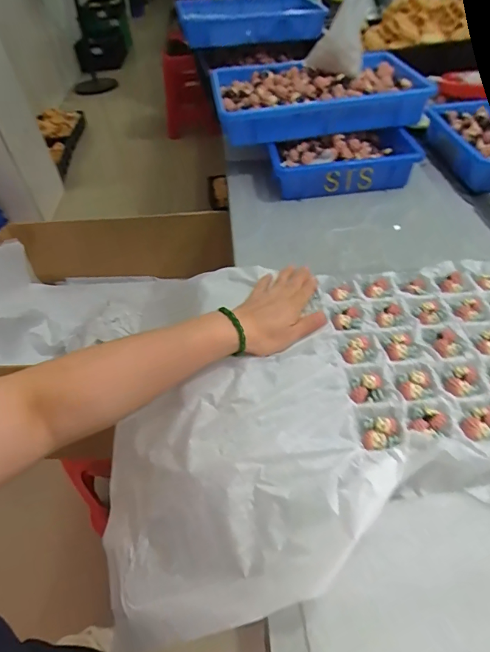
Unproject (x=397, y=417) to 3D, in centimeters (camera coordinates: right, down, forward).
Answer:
(14.2, 8.5, 37.2)

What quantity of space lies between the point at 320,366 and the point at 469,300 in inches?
8.03

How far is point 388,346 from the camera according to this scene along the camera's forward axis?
1.395 ft

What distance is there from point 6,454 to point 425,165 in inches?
32.32

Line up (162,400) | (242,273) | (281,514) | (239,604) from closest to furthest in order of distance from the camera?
(239,604), (281,514), (162,400), (242,273)

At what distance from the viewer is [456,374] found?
40.5 centimetres

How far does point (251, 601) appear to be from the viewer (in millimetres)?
296

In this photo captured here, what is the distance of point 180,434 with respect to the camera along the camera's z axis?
1.232 ft

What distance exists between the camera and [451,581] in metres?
0.296

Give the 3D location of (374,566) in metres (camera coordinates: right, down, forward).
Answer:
(0.100, 0.186, 0.309)

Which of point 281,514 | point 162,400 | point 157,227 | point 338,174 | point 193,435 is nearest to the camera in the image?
point 281,514

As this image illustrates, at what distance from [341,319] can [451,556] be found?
24.2 centimetres

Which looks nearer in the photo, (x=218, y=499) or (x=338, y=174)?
(x=218, y=499)

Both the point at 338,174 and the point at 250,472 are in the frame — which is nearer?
the point at 250,472

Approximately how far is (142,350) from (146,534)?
0.540ft

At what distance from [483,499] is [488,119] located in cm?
73.1

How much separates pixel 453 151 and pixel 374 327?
1.588 feet

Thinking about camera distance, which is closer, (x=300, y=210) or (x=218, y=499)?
(x=218, y=499)

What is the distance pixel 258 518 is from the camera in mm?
333

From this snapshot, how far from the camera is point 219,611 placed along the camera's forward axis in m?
0.301

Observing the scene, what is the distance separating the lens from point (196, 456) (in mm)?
352

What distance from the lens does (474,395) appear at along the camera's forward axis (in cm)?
38.5

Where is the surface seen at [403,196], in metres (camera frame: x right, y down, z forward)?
(0.276, -0.225, 0.700)
